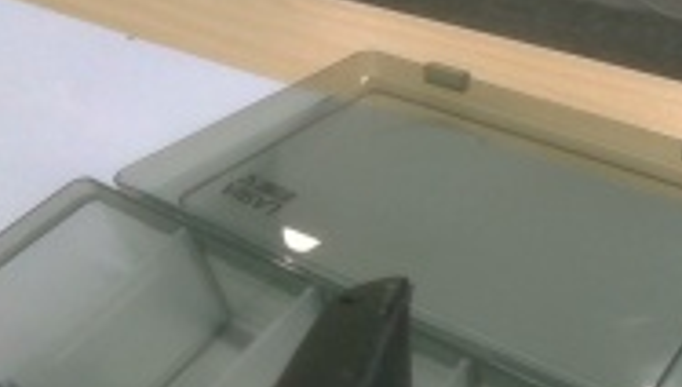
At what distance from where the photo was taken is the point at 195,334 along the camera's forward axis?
0.26m

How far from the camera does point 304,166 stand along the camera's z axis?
30.8 cm

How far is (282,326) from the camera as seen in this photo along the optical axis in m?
0.21

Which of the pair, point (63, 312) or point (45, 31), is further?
point (45, 31)

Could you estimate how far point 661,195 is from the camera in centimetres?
26.7

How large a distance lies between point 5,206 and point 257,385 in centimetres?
17.7

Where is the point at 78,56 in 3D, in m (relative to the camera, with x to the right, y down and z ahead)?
(-0.120, -0.063, 0.414)

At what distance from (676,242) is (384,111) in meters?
0.13

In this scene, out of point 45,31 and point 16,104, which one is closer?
point 16,104

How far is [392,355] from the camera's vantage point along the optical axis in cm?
8.7

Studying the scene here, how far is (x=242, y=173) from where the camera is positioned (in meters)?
0.31

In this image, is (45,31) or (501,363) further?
(45,31)

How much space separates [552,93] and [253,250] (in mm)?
192

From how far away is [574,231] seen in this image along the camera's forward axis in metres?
0.26

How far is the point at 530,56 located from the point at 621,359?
203 mm

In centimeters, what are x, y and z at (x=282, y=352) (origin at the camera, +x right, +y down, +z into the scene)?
(-1.4, 4.1, 20.8)

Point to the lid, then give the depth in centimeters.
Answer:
(497, 239), 26.8 centimeters

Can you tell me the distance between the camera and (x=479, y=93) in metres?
0.33
